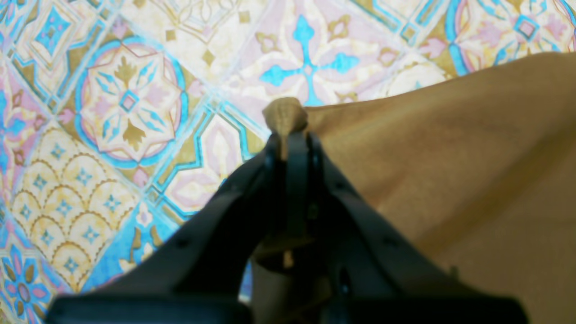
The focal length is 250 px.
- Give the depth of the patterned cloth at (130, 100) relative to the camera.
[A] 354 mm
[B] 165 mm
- B
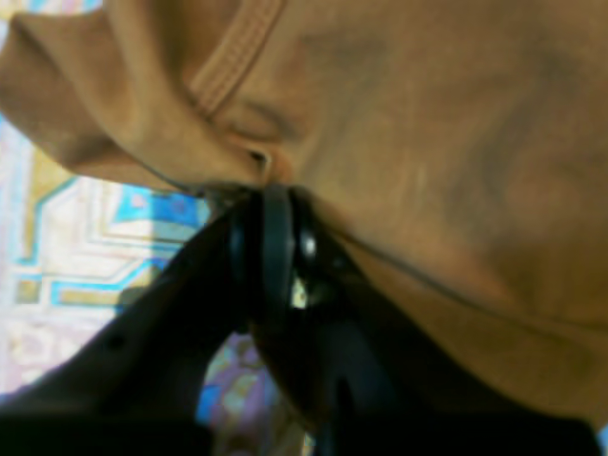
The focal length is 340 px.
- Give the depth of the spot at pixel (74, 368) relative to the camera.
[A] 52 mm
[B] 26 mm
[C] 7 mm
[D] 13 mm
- A
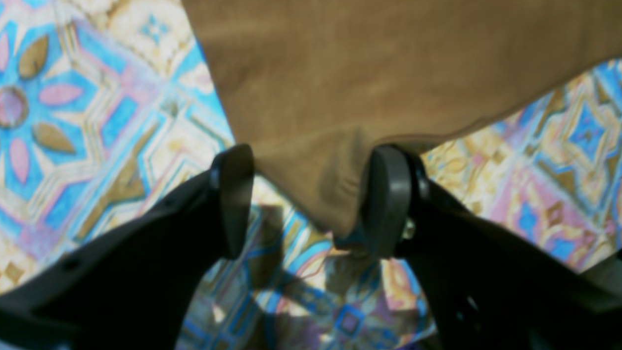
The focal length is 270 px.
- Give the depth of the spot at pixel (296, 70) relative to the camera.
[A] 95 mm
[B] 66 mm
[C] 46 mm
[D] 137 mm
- D
